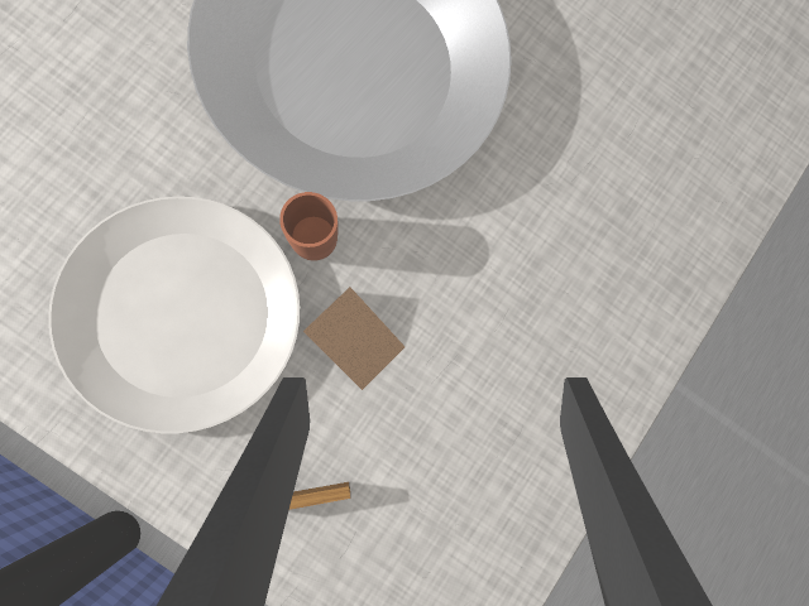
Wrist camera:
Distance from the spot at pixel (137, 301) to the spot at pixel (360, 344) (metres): 0.174
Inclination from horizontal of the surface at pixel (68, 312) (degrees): 30
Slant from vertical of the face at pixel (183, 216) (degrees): 61
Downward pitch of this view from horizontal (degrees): 81
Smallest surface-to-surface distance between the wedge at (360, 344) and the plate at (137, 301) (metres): 0.005
